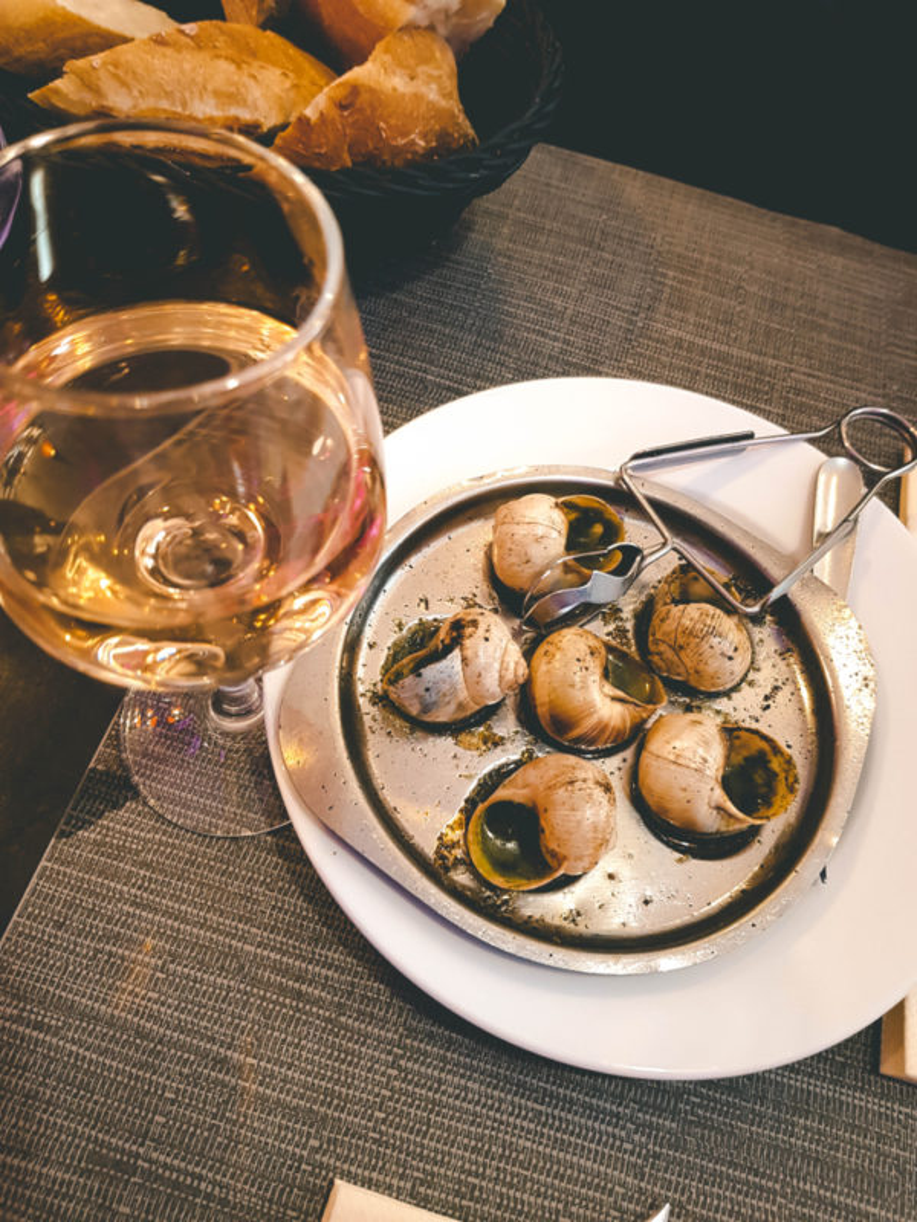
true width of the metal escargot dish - 15 centimeters.
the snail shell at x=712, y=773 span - 4 centimeters.
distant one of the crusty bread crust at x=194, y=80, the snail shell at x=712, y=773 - The crusty bread crust.
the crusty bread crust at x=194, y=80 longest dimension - 9 centimeters.
